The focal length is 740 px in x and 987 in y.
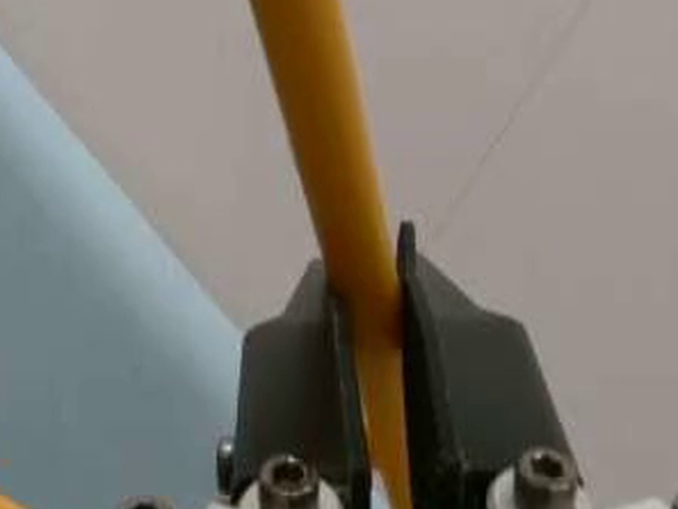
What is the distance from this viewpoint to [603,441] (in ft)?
1.938

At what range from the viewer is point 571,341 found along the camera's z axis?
60.0 cm

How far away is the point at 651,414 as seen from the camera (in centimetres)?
58.5

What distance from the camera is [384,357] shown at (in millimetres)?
134

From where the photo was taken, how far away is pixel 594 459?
1.933ft

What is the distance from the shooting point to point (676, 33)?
1.929 feet

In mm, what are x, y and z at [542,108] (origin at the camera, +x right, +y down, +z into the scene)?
(160, -86, 602)

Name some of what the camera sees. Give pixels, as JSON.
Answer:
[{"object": "hanger", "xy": [300, 17]}]

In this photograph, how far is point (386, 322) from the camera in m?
0.132

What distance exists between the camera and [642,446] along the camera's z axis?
1.921 ft
